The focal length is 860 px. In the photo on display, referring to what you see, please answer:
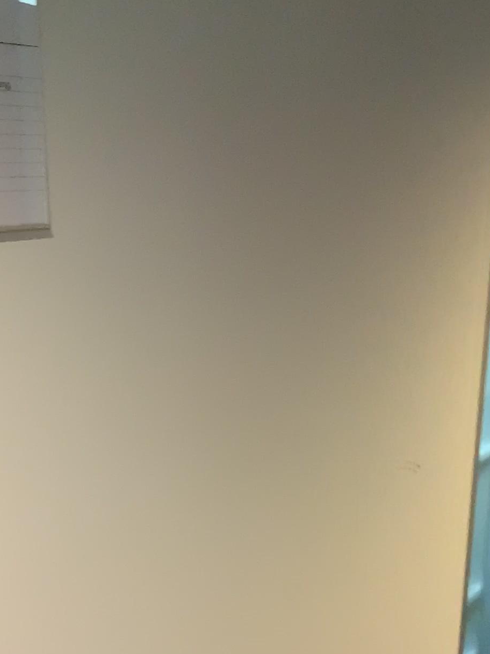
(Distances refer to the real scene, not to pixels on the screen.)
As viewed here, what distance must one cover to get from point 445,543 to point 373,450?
1.27 feet

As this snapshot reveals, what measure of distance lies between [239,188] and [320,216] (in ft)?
0.56

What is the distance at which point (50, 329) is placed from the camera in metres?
0.83

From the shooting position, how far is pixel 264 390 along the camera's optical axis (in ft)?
3.61

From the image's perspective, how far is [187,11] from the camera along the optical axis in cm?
89

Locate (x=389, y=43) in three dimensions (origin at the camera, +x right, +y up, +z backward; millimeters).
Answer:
(198, 390, -1199)

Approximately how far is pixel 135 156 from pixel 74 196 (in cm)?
9

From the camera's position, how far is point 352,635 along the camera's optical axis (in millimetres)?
1370

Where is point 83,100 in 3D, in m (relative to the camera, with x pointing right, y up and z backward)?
(-0.15, 0.21, -0.82)

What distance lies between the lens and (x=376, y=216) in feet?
4.08

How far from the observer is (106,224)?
2.83ft

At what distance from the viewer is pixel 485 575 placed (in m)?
2.10

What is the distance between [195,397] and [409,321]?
0.50m

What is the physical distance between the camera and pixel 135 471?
942 millimetres

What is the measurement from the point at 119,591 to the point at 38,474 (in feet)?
0.64

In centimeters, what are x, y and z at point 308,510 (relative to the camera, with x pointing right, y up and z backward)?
(9, -26, -121)

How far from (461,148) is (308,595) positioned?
74 cm

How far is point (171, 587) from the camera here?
1014 millimetres
